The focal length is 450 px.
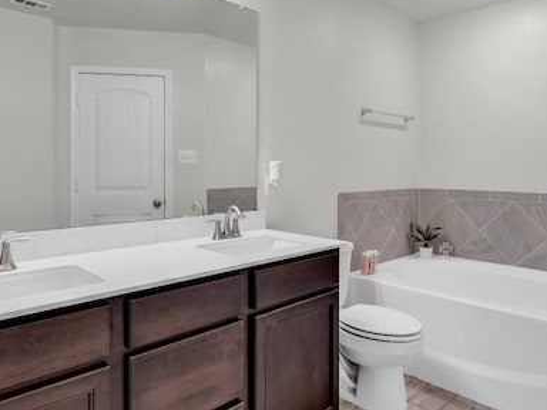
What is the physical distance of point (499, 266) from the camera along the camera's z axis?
10.6 ft

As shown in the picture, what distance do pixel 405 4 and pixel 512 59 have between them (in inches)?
35.0

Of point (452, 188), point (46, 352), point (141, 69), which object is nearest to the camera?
point (46, 352)

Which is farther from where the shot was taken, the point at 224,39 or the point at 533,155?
the point at 533,155

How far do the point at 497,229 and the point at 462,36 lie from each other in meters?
1.54

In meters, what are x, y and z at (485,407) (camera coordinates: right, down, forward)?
(1.09, 1.04, 2.33)

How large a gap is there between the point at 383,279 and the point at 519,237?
3.66ft

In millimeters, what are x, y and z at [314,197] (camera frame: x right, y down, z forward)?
(263, -55, 2824)

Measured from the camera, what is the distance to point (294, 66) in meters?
2.62

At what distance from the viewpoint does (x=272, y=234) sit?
2.37 metres

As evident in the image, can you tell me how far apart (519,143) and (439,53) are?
0.99 metres

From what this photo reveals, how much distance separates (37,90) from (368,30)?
2294mm

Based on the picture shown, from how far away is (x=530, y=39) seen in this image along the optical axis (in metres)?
3.02

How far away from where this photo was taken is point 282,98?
2.56m

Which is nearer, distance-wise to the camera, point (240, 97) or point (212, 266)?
point (212, 266)

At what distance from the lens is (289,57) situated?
2.59 meters

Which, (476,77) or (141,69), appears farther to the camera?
(476,77)

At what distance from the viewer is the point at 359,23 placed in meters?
3.07

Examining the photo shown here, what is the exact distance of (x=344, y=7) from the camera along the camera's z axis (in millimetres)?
2946

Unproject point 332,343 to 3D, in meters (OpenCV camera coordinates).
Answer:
(0.27, 0.62, 2.05)

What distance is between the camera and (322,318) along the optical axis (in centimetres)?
199

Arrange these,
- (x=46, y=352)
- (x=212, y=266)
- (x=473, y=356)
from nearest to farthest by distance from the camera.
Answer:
(x=46, y=352), (x=212, y=266), (x=473, y=356)

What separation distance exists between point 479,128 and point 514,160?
0.36 metres
